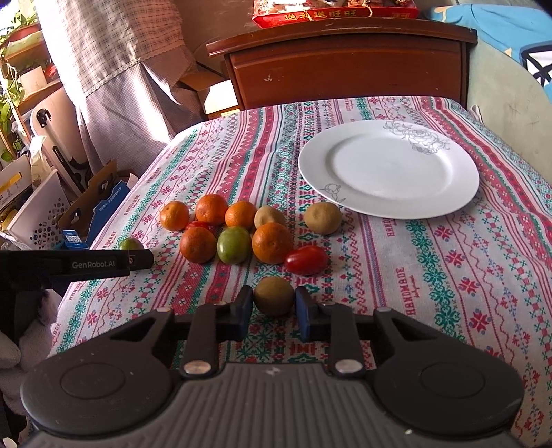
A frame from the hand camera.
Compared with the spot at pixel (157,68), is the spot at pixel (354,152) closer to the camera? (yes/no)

yes

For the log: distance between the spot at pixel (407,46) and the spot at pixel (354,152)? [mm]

around 260 mm

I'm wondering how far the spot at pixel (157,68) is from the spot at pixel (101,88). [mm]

around 155 mm

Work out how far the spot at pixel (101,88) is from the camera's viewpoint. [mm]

around 461 mm

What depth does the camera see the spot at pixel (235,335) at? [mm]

around 93 mm

